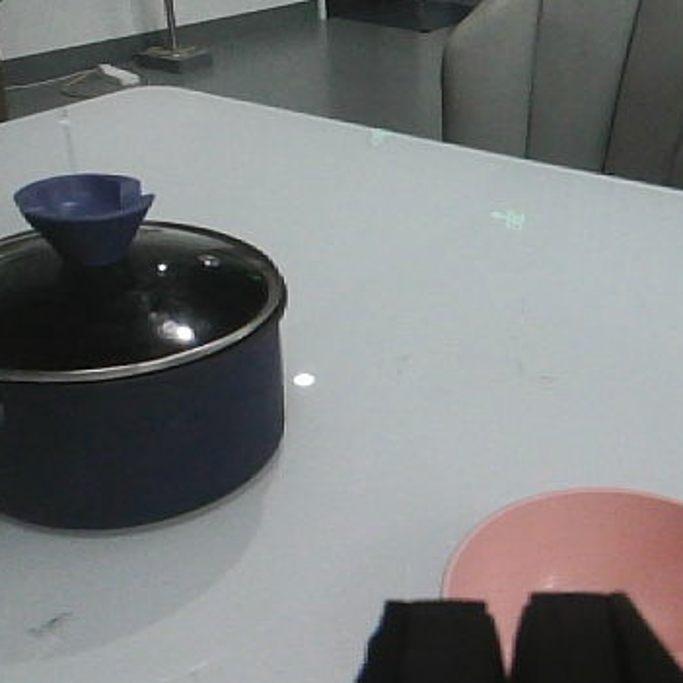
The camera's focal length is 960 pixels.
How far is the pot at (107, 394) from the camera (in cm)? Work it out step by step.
True size: about 12.6 cm
Opposite edges: (76, 259), (76, 528)
Size in pixels = 528 - 259 = 269 px
Depth = focal length * true size / size in pixels = 960 * 12.6 / 269 = 45.0 cm
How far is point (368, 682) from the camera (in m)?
0.093
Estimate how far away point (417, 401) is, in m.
0.568
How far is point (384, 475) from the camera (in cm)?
50.5
